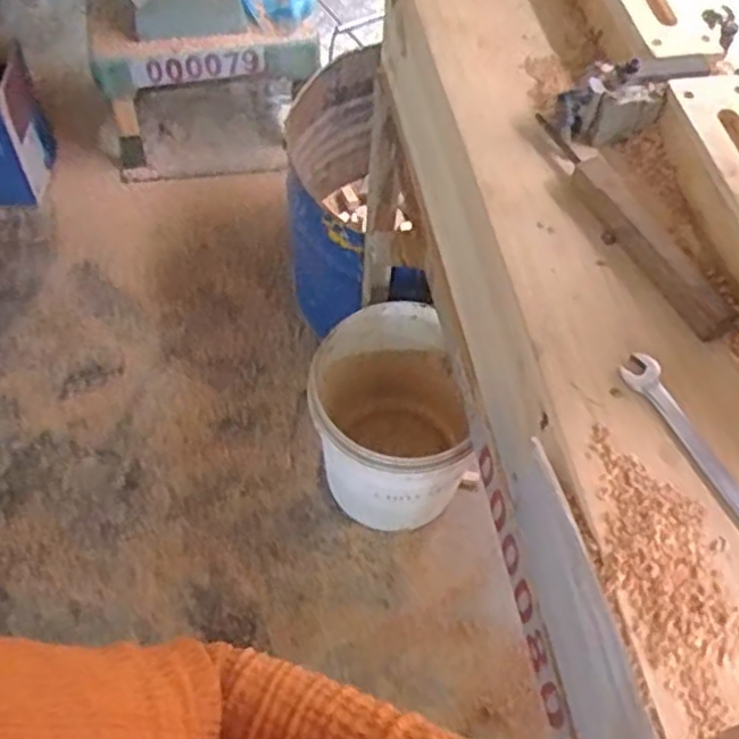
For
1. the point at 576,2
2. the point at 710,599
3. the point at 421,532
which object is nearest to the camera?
the point at 710,599

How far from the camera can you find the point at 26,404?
1.54m

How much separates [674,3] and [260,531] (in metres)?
1.07

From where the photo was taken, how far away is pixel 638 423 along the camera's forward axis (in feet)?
1.75

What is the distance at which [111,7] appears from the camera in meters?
1.79

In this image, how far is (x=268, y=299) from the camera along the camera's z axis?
168.7 centimetres

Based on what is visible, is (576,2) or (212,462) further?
(212,462)

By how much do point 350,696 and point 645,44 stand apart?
1.958ft

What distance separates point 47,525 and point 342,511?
511mm

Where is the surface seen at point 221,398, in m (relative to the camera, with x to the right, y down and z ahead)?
(-0.300, 0.060, 1.552)

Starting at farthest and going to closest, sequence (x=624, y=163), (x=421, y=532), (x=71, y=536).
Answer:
(x=421, y=532)
(x=71, y=536)
(x=624, y=163)

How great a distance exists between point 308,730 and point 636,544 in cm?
25.3

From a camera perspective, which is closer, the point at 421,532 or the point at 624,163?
the point at 624,163

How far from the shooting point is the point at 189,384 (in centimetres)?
154.3

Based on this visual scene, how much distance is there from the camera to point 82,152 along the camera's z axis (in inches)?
70.63

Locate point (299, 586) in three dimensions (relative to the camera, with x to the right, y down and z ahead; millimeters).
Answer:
(-129, 402, 1410)

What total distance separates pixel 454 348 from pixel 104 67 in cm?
123.8

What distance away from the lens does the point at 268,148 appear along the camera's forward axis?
75.98 inches

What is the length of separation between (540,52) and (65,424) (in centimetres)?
114.3

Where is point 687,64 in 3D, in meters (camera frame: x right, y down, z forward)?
(0.273, -0.261, 0.661)

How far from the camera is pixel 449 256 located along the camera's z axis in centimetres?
76.5

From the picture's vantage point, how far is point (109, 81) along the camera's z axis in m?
1.68

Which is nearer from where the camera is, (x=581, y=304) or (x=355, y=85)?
(x=581, y=304)
